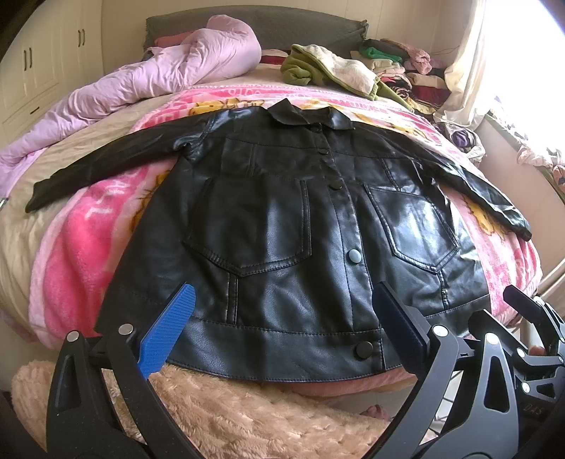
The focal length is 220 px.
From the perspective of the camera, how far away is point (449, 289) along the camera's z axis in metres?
0.198

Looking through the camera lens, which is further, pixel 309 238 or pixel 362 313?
pixel 309 238

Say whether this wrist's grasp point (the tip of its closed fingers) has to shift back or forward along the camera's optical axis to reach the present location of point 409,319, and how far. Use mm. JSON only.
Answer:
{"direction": "back", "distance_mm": 60}

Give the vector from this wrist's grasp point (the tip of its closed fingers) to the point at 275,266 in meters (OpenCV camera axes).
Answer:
(-0.006, 0.003, 0.068)

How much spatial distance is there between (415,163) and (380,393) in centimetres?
41.4

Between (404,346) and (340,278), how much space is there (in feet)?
0.431

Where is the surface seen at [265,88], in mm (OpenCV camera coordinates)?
(-60, -481, 662)

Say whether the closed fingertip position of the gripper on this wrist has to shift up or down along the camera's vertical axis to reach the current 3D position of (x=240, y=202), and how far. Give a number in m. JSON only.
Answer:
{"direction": "up", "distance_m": 0.060}

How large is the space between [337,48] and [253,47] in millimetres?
1165

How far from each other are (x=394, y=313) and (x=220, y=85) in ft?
3.278

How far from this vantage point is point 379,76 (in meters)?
1.317

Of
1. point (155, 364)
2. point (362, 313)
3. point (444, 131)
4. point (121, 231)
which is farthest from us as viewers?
point (444, 131)

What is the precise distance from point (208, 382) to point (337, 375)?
3.91 inches

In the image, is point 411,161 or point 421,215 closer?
point 421,215

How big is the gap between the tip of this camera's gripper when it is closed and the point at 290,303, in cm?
5.8

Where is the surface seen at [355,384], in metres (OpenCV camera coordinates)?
(0.075, 0.164, 0.170)

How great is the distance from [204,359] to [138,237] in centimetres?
12.7

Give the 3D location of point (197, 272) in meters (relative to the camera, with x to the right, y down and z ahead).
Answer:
(-0.075, 0.042, 0.179)

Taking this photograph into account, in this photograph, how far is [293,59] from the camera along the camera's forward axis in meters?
0.830

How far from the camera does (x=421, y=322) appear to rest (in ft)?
0.222

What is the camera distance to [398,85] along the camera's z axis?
4.312 ft

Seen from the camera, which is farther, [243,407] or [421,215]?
[421,215]

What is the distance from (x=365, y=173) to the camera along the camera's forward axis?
1.125 ft

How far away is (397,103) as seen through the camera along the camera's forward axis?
3.065 feet

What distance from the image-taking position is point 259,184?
0.271 meters

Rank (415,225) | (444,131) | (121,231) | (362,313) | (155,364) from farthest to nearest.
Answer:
(444,131) → (415,225) → (121,231) → (362,313) → (155,364)

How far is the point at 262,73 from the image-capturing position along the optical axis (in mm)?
1032
